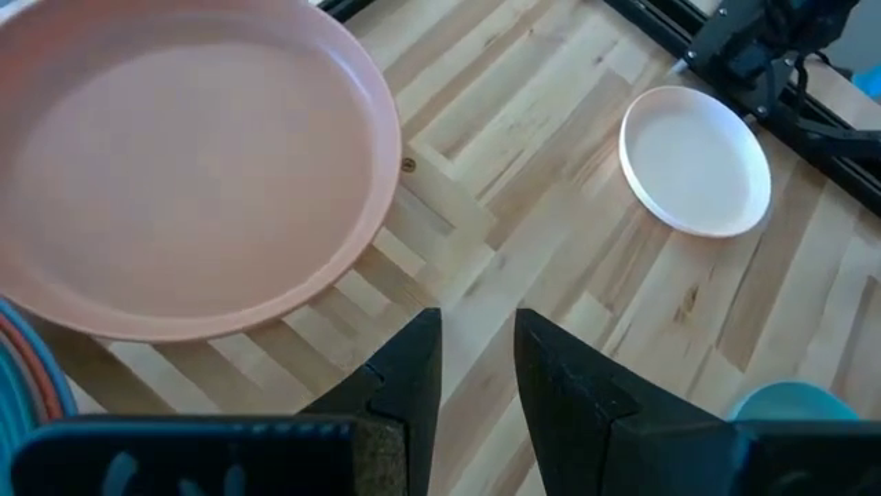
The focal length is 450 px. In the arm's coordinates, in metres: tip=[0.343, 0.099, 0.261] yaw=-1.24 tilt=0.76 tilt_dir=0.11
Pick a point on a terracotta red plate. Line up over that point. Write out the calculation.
Terracotta red plate: pixel (200, 131)
Going straight down, the gripper lands at: (386, 402)
Offset right in the picture ≈ -0.112 m
Offset up in the picture ≈ 0.110 m
Picture right, in the arm's axes = (cos(yaw), sin(yaw)) = (cos(-1.24), sin(-1.24)) = (0.325, -0.946)
Picture up, in the arm's axes = (-sin(yaw), cos(yaw)) = (0.946, 0.325)
Move = offset right × picture right + offset up × picture up = -0.112 × (0.325, -0.946) + 0.110 × (0.946, 0.325) = (0.068, 0.142) m
Target = tip + move = (0.343, 0.099) + (0.068, 0.142) = (0.411, 0.241) m
Distance to move = √(0.068² + 0.142²) = 0.157 m
Lined up before moving (within 0.02 m)? 0.157 ≥ 0.02, so no
